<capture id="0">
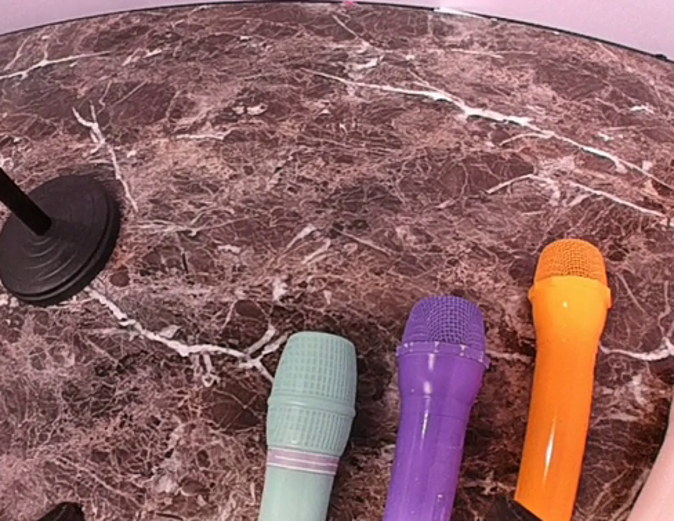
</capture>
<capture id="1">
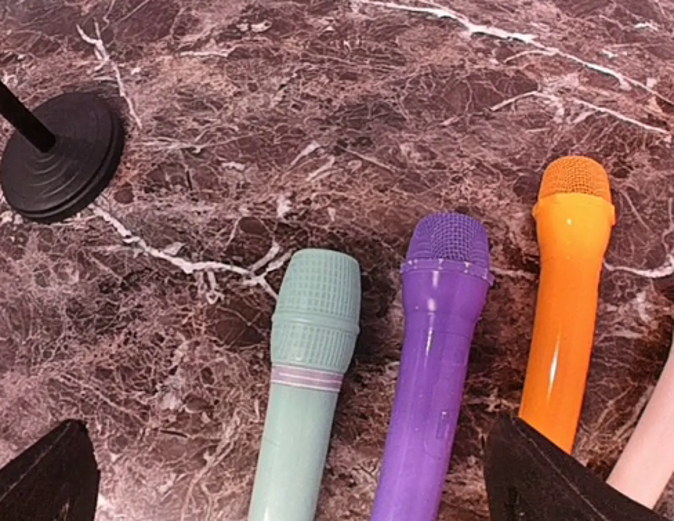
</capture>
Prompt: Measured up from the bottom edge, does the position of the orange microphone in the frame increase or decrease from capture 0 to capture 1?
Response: increase

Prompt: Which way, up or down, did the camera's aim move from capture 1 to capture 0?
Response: up

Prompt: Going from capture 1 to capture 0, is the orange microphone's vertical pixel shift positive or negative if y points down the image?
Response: positive

